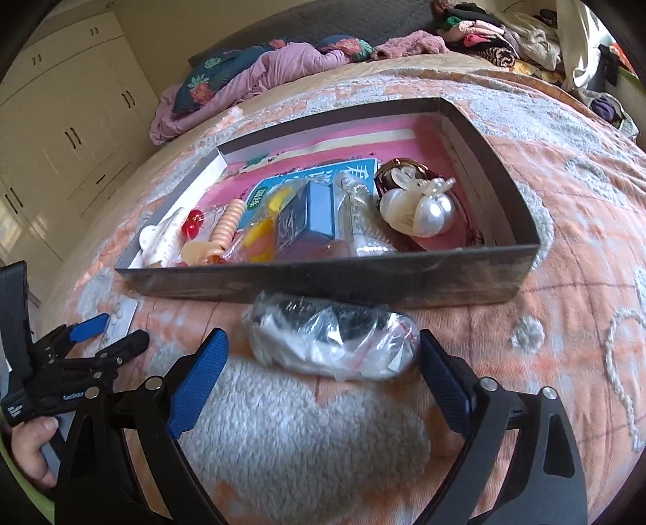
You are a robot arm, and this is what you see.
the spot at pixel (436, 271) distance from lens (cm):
8.9
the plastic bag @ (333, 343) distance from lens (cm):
9.4
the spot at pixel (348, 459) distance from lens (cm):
8.2
